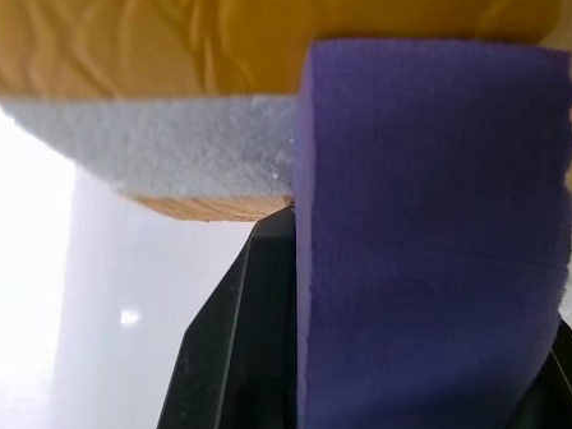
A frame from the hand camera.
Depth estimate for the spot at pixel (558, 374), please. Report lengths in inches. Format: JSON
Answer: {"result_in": 2.5}
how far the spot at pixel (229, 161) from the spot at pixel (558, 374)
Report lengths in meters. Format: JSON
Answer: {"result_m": 0.056}
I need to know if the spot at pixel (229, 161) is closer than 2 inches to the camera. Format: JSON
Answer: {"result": false}
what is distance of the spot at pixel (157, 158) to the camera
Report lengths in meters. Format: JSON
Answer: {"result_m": 0.083}
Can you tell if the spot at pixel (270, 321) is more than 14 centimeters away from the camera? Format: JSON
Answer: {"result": false}
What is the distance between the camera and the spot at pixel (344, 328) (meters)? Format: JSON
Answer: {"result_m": 0.057}
